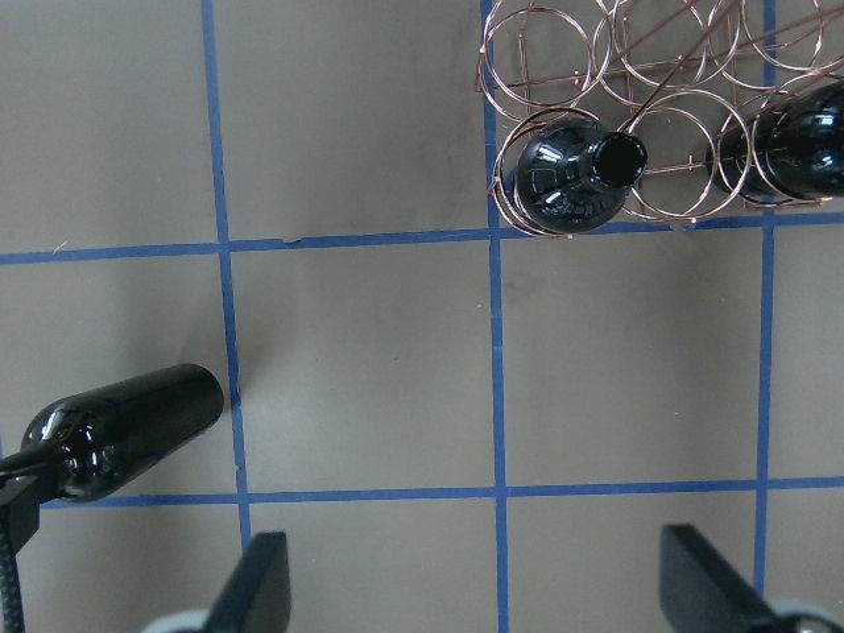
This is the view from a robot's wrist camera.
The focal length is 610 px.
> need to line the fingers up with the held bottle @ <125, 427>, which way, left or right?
left
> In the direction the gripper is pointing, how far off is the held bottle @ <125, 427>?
~25.3 cm
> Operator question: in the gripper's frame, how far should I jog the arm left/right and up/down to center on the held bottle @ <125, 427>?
left 21.6 cm and down 4.1 cm
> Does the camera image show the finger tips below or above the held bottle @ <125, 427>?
below
